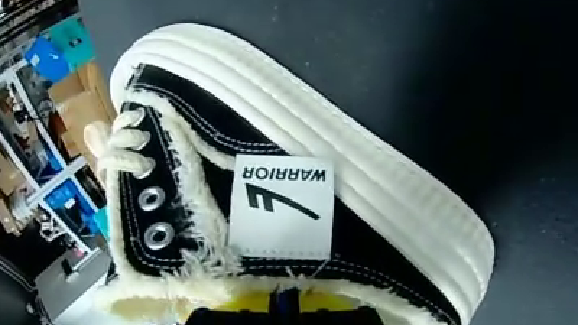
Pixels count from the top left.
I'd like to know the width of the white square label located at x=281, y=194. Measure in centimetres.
3.5 centimetres
